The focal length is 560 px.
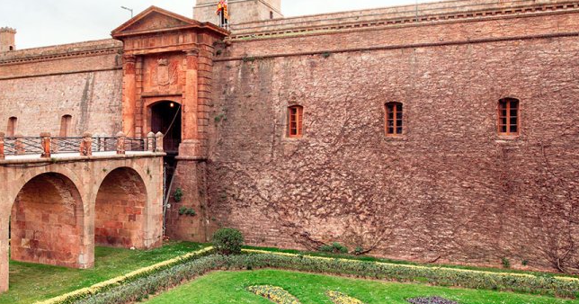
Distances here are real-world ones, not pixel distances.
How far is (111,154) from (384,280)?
407 inches

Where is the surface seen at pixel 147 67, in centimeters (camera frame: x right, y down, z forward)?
(-631, -374, 2410)

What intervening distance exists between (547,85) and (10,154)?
17495mm

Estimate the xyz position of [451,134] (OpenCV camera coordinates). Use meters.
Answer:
(5.67, -0.64, 20.71)

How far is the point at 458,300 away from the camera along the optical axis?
16204 mm

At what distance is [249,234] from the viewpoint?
75.7 feet

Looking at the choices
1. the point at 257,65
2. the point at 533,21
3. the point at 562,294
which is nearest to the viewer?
the point at 562,294

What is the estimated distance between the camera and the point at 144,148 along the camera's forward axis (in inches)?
924

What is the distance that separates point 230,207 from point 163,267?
18.6ft

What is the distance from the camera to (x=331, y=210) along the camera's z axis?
72.4 feet

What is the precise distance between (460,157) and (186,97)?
1097 cm

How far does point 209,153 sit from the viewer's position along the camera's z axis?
23885mm

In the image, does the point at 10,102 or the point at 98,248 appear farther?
the point at 10,102

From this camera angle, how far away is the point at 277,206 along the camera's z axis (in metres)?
22.8

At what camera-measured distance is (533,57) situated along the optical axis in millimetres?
19968

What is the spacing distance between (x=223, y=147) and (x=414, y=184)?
7.91 meters

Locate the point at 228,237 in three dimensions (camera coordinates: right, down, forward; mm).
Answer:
(-2267, 3140, 20388)

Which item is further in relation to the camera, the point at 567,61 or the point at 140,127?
the point at 140,127

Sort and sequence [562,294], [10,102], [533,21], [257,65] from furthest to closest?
[10,102]
[257,65]
[533,21]
[562,294]

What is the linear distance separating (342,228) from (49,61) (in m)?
17.1

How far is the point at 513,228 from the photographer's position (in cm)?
1988

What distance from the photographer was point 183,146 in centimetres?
2332

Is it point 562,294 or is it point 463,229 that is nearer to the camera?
point 562,294
